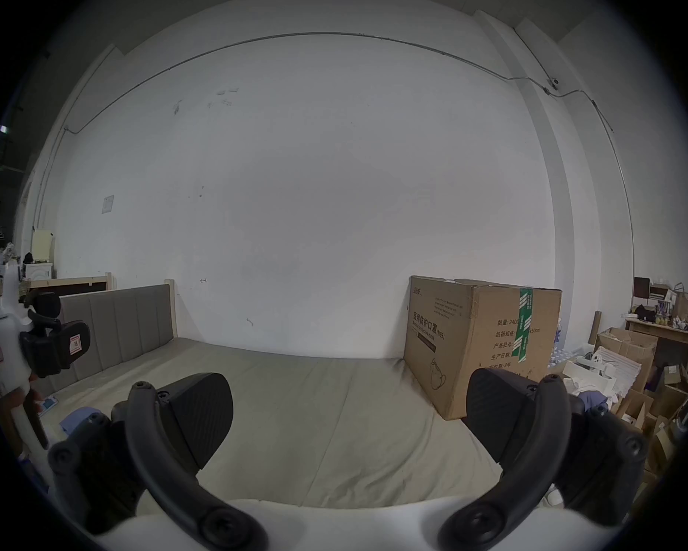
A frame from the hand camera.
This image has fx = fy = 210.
<question>How far does point [350, 168] lie from the point of view of this shot? In inches, please.</question>
<answer>About 44.7 inches from the camera.</answer>
<question>Point [259, 442] closer than 10 inches to the lens?</question>
<answer>Nope</answer>
<question>Compute the depth of point [315, 414] in camera coordinates. In inches, please.</question>
<answer>It's roughly 24.9 inches from the lens.</answer>
<question>does point [221, 111] exceed 100 inches in distance from the camera</question>
<answer>Nope</answer>
<question>Camera-to-point [454, 276] range? In inches, please.</question>
<answer>About 46.8 inches from the camera.</answer>
